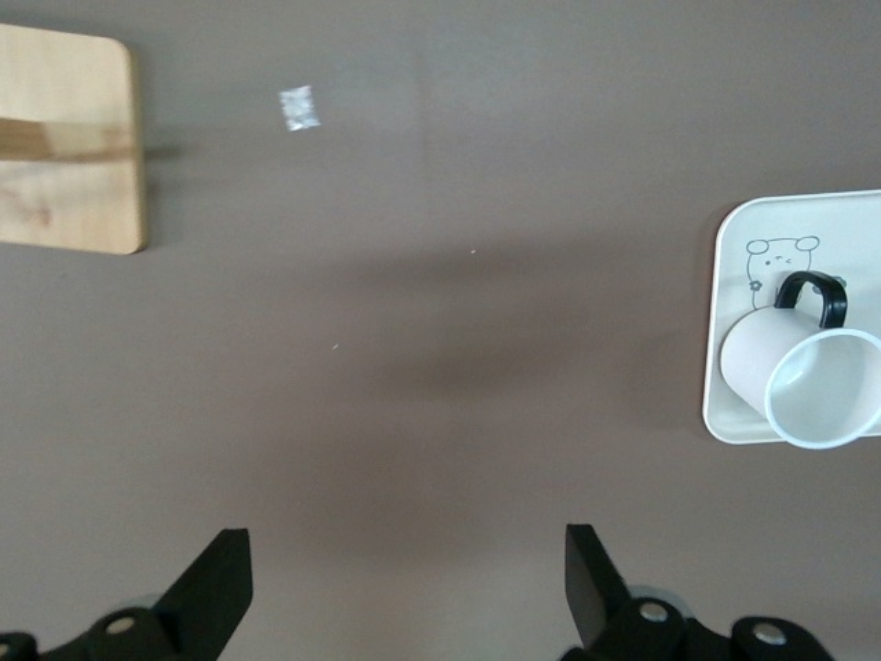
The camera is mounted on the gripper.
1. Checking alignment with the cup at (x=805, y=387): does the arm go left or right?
Right
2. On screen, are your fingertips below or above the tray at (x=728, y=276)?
Below
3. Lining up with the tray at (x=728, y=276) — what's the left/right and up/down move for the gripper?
24.9 cm right, then 8.8 cm up
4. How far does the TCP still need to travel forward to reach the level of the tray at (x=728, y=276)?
About 29.1 cm
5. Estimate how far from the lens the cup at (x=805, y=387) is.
About 46.7 cm
